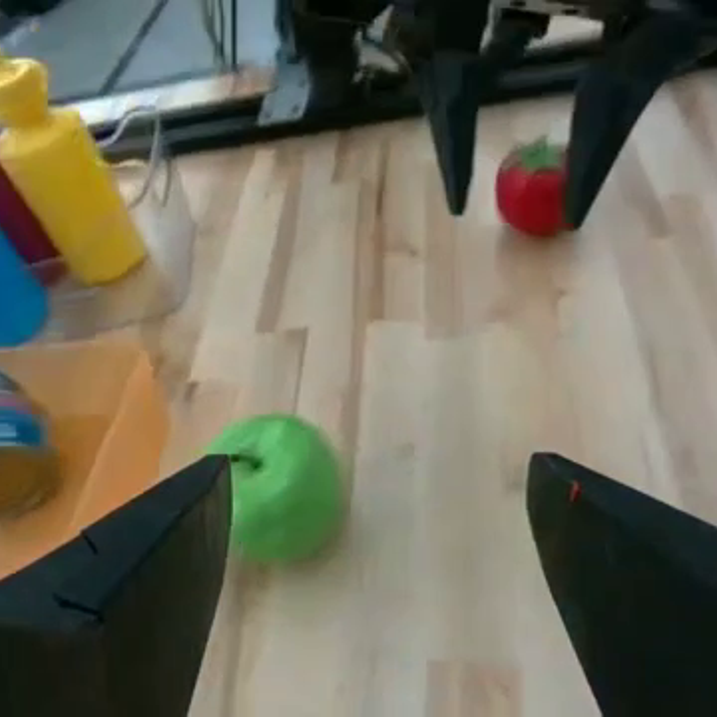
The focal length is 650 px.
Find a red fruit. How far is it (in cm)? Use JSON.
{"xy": [530, 190], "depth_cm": 45.6}
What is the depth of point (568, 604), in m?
0.09
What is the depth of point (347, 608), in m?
0.34
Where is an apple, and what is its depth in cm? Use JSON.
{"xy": [277, 484], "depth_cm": 32.1}
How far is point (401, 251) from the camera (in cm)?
52.0
